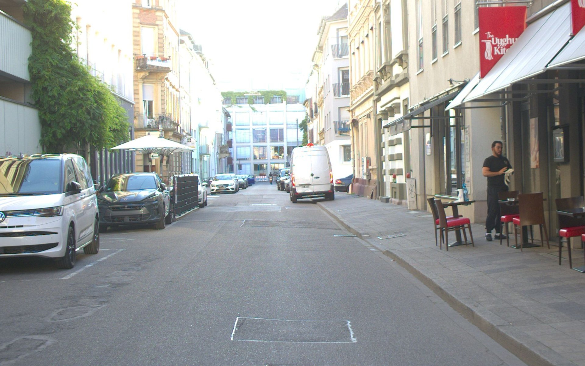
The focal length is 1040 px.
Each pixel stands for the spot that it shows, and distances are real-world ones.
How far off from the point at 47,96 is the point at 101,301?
21.0m

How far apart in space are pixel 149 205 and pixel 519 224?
13.3 metres

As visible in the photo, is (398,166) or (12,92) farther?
(398,166)

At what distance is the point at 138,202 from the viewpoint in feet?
90.7

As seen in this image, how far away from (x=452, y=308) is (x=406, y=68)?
82.5 ft

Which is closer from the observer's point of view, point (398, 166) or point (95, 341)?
point (95, 341)

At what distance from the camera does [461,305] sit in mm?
11722

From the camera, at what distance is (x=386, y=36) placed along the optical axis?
43753mm

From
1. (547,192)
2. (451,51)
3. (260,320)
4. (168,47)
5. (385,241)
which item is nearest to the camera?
(260,320)

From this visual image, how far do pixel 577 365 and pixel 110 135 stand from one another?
29.1m

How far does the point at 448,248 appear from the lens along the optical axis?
17.9 metres

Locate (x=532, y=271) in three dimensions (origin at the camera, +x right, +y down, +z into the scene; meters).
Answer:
(3.16, 1.19, 13.64)

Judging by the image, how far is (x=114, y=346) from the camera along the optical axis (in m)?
8.95

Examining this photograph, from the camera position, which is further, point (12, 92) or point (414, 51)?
point (414, 51)

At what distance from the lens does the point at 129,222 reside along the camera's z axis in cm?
2770

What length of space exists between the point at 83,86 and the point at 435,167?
11289mm

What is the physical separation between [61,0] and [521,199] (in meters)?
19.7

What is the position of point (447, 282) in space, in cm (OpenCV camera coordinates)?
(201, 131, 1337)

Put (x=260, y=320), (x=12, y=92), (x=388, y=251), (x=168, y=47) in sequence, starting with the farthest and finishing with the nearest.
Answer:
(x=168, y=47) → (x=12, y=92) → (x=388, y=251) → (x=260, y=320)

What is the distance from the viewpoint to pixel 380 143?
157 feet

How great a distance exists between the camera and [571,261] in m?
14.2

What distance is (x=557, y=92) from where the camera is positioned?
1697 cm

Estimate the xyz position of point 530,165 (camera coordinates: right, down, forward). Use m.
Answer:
(4.34, -0.25, 18.92)
